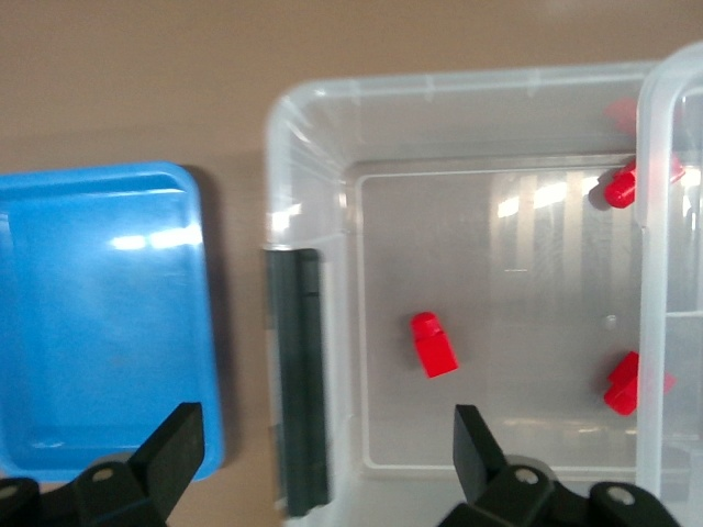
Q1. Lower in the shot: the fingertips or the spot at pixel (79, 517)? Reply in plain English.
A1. The spot at pixel (79, 517) is lower in the shot.

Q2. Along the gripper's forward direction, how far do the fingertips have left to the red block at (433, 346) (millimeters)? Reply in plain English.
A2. The axial distance from the jaws to the red block at (433, 346) is 234 mm.

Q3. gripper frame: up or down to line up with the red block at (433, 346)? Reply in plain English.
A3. To aim directly at the red block at (433, 346), the end effector must shift, in its own frame, down.

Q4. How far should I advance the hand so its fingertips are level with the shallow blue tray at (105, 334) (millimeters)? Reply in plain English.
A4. The fingertips would come level with the shallow blue tray at (105, 334) after a forward move of 302 mm.

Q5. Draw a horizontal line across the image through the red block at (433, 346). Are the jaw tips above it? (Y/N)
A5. N.

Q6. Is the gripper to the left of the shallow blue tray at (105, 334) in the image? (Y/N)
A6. N

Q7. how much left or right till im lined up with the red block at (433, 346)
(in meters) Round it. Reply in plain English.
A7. In the left-right direction, the red block at (433, 346) is displaced from the claw by 0.08 m to the right.

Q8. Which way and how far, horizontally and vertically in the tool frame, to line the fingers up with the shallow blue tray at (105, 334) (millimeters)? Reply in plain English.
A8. In gripper coordinates, pointing the fingers straight at the shallow blue tray at (105, 334) calls for a shift of 266 mm to the left and 38 mm down.

